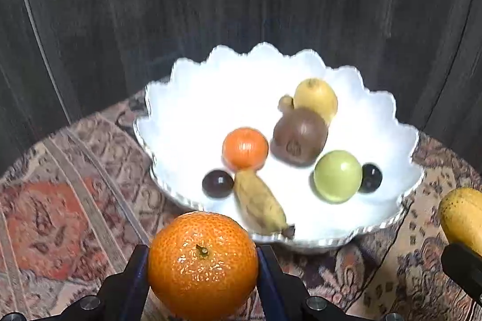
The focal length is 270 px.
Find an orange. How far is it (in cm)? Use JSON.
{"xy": [202, 258], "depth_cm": 9.6}
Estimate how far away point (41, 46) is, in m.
0.290
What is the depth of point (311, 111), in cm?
25.8
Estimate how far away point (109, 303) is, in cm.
7.5
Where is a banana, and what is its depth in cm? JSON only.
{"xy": [263, 213], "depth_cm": 18.6}
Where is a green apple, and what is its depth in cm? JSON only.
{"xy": [338, 171], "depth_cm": 22.1}
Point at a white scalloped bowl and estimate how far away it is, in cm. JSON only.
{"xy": [224, 93], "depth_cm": 32.6}
